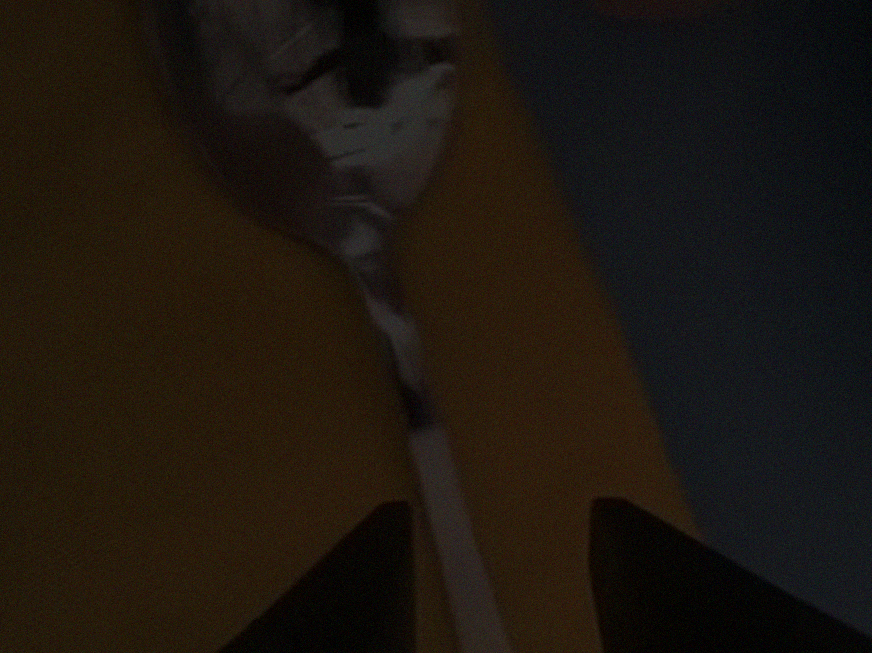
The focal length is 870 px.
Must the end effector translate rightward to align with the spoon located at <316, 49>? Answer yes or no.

no

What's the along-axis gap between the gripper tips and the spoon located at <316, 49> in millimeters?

about 30 mm

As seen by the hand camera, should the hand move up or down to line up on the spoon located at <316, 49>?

up

